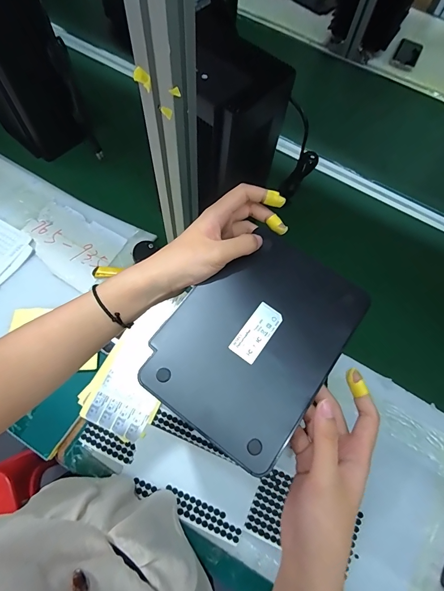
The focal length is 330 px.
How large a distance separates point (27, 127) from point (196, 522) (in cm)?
116.8

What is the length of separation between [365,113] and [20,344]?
1.230 m

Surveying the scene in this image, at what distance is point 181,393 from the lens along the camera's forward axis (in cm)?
27.5

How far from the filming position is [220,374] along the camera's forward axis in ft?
0.934

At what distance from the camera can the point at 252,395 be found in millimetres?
278

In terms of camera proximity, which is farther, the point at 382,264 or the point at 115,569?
the point at 382,264

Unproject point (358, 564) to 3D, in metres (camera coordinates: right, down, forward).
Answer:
(0.219, 0.434, 0.534)

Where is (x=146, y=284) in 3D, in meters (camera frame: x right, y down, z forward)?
(-0.069, -0.010, 0.302)

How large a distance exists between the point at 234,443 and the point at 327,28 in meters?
1.247

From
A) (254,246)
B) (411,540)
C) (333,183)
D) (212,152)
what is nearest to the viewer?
(254,246)

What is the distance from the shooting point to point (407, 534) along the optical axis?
21.54 inches

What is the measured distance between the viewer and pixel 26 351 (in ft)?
0.980

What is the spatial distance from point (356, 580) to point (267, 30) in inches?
54.59

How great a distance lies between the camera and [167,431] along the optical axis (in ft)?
1.914

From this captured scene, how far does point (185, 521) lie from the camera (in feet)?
1.759

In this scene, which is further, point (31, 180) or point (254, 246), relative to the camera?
point (31, 180)

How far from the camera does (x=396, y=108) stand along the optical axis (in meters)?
1.081

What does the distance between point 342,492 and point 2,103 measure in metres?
1.251

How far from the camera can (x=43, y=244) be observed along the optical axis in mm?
705

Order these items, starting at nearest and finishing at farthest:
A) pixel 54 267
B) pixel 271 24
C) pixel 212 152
pixel 212 152 < pixel 54 267 < pixel 271 24

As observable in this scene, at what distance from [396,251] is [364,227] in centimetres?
10.2

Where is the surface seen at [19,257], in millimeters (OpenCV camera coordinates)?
(-417, -79, 685)

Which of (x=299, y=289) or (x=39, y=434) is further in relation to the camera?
(x=39, y=434)
